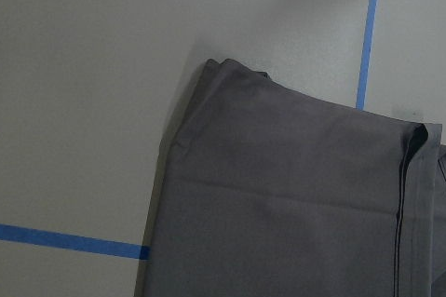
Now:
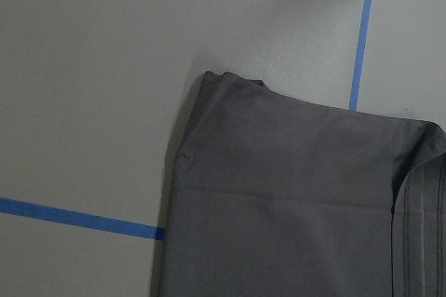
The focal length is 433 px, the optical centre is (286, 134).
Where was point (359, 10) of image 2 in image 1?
[364, 10]
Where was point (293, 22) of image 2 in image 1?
[294, 25]
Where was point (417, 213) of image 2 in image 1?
[428, 221]
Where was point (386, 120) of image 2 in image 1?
[394, 124]
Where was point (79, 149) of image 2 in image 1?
[70, 164]
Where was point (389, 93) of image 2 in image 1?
[396, 96]
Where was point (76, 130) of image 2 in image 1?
[67, 144]
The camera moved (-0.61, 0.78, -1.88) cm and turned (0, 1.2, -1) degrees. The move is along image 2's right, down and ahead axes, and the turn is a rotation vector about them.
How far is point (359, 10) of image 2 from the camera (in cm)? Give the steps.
In image 1: (364, 10)
Lens distortion: small
Without the rotation = (364, 10) rotated by (0, -1.2, 1) degrees = (357, 12)
Shift in x = 357 − 359 = -2 px, too small to triangulate
Depth by eye ≈ 49.6 cm
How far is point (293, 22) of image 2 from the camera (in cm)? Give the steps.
In image 1: (294, 25)
Lens distortion: small
Without the rotation = (294, 25) rotated by (0, -1.2, 1) degrees = (287, 25)
Shift in x = 287 − 293 = -6 px, too small to triangulate
Depth by eye ≈ 44.8 cm
